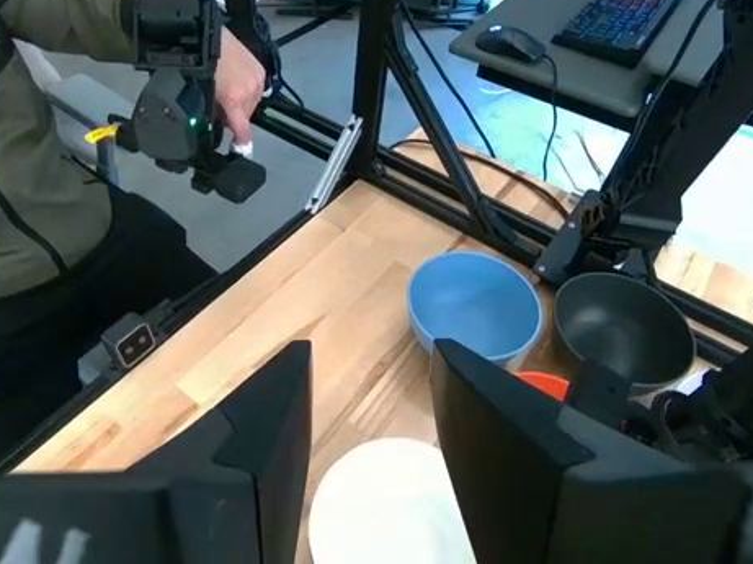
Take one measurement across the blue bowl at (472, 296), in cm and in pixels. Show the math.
Real size ≈ 14.7 cm
Edge pixels: (409, 293), (540, 318)
Size in the image = √((540 − 409)² + (318 − 293)²) = 133 px
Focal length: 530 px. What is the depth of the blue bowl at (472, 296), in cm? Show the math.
Depth = focal length × real size ÷ size in the image = 530 × 14.7 ÷ 133 = 58.6 cm
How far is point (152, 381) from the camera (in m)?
0.59
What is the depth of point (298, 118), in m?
0.91
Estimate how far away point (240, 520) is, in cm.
5.2
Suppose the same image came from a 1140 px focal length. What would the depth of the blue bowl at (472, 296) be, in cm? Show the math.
Depth = focal length × real size ÷ size in the image = 1140 × 14.7 ÷ 133 = 126.0 cm
